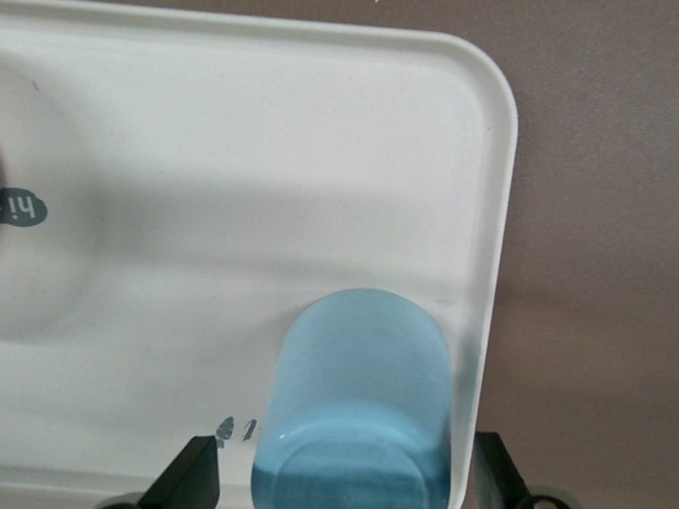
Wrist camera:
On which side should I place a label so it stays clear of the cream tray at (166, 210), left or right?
Right.
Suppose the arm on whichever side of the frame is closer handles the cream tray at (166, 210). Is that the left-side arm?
Yes.
